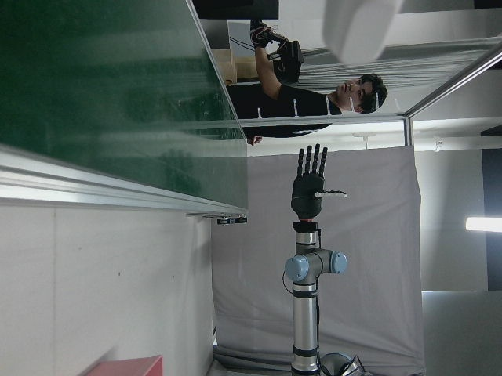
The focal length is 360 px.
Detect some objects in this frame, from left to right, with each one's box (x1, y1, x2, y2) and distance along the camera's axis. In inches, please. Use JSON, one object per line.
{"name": "green board", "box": [0, 0, 247, 208], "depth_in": 10.5}
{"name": "gray curtain", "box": [212, 146, 424, 376], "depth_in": 63.3}
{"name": "small black object", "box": [217, 216, 247, 226], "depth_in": 53.5}

